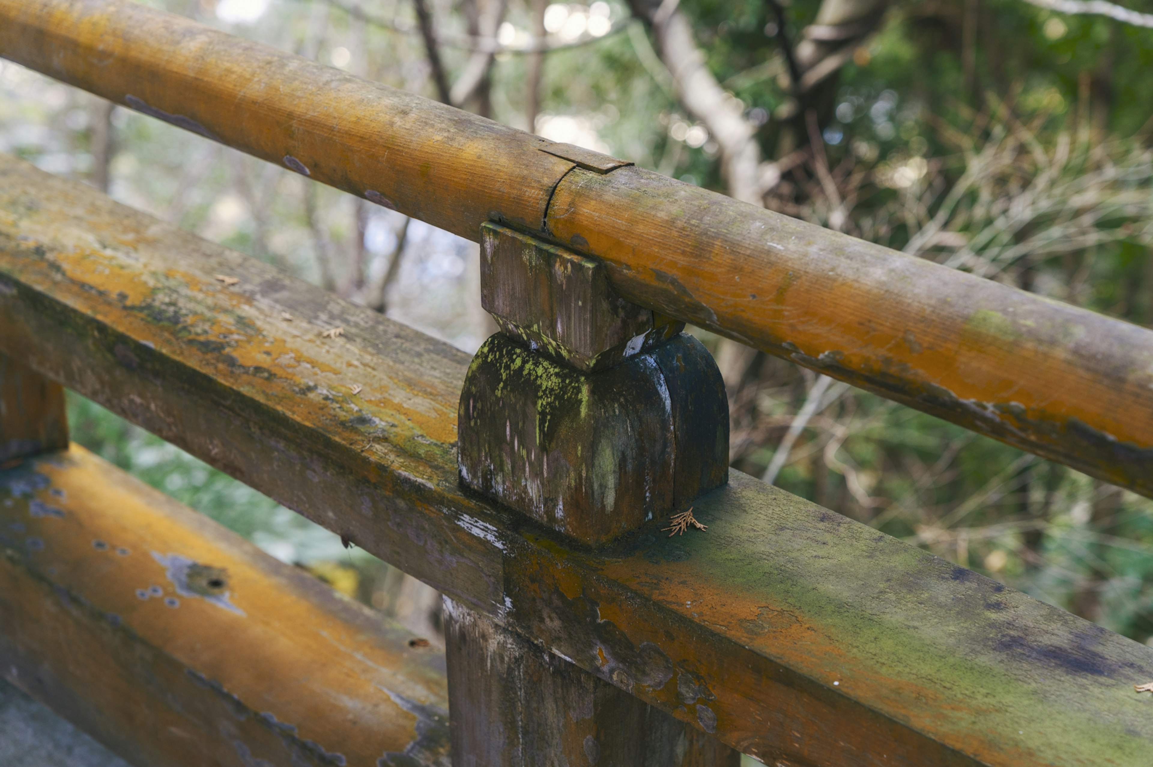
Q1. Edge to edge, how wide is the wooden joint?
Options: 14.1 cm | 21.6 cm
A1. 14.1 cm

